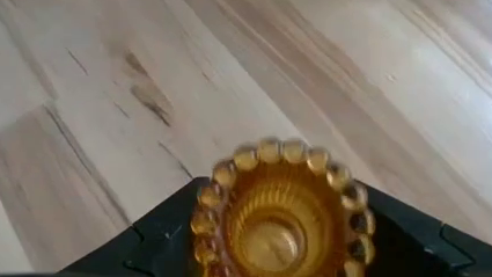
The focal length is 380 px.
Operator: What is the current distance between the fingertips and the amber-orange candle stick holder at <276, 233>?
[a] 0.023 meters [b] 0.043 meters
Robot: [a] 0.023 meters
